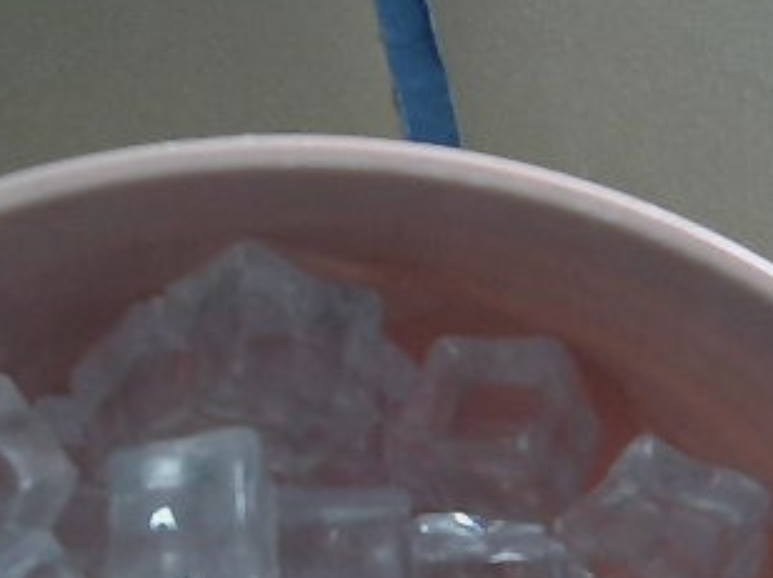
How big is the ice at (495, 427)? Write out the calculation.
Actual size ≈ 3.1 cm
Opposite edges: (391, 425), (596, 430)
Size in pixels = sqrt((596 - 391)^2 + (430 - 425)^2) = 205 px
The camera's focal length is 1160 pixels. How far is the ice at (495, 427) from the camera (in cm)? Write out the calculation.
Depth = focal length * actual size / size in pixels = 1160 * 3.1 / 205 = 17.5 cm
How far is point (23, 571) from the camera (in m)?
0.16
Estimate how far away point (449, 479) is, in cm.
16.9
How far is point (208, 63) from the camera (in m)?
0.21
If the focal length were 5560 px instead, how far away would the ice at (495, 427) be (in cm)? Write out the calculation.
Depth = focal length * actual size / size in pixels = 5560 * 3.1 / 205 = 84.1 cm
